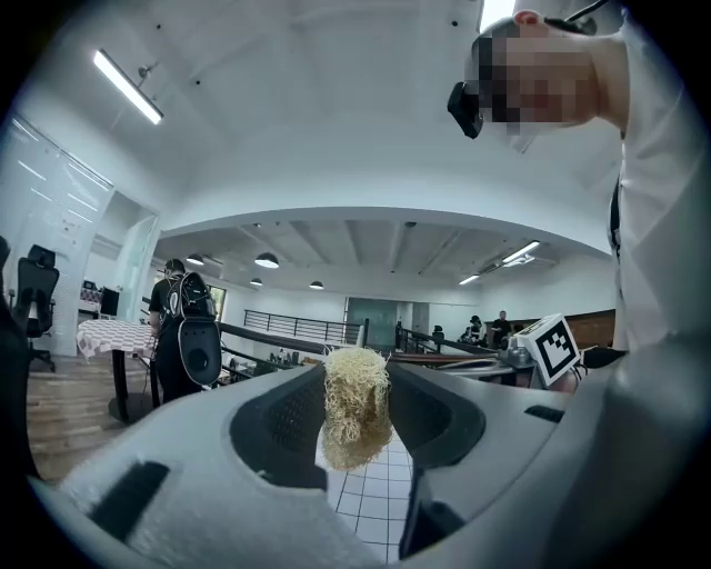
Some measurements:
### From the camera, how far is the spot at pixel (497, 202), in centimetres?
About 125.4 cm

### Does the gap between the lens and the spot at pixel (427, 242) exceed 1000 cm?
No

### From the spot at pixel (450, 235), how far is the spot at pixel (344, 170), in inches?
About 140.7 in

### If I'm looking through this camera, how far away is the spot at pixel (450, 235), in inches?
About 155.9 in

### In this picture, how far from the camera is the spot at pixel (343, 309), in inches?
About 273.8 in

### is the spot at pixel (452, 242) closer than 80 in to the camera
No

